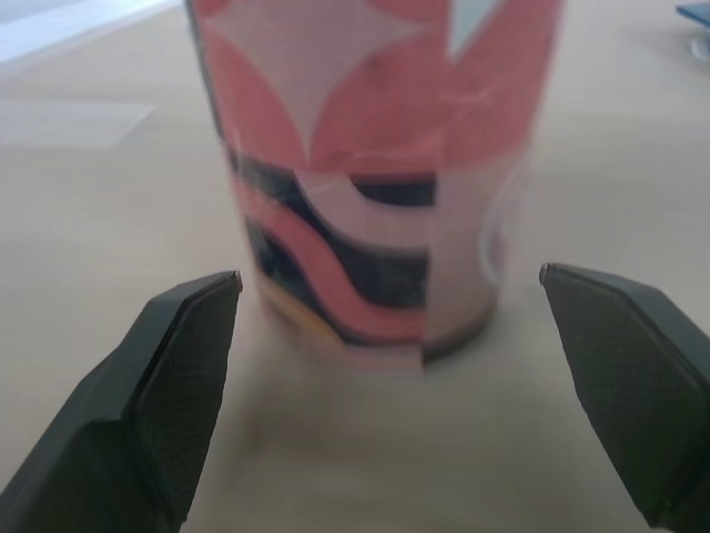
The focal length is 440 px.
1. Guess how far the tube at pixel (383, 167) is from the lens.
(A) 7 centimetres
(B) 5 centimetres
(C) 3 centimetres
(A) 7 centimetres
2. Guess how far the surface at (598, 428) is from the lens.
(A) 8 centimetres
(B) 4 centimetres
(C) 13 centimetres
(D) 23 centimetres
(A) 8 centimetres
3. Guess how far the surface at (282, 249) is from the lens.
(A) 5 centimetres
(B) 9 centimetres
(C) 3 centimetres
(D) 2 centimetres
(B) 9 centimetres
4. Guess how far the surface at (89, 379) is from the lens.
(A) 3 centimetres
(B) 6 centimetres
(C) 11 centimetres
(B) 6 centimetres
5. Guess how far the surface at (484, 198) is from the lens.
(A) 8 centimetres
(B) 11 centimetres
(A) 8 centimetres
